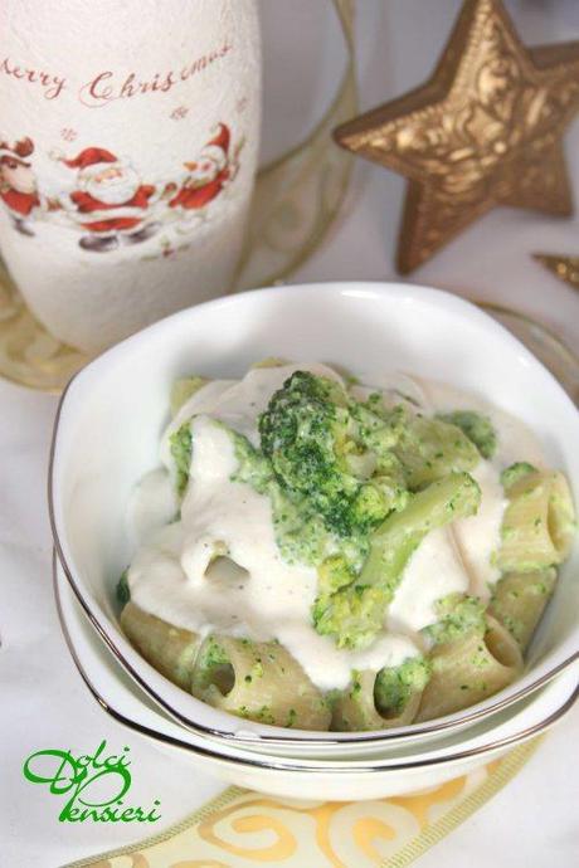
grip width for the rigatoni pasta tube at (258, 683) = 21mm.
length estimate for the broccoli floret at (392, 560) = 56mm.
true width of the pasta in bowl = 118mm.
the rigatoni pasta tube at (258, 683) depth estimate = 525mm.
